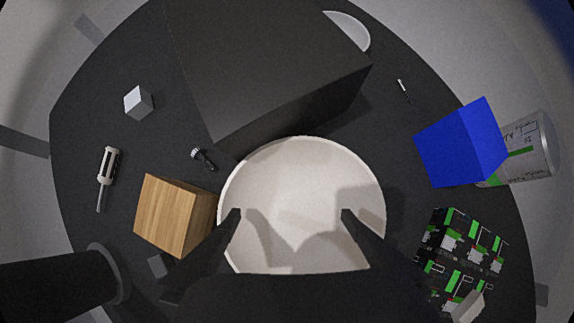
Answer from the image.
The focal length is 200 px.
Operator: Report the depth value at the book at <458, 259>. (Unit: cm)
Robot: ~13.3 centimeters
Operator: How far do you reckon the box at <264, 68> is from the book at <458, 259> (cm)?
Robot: ~24.6 centimeters
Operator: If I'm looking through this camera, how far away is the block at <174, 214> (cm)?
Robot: ~13.3 centimeters
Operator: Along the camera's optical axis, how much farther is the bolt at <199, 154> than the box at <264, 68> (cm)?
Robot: ~6.7 centimeters
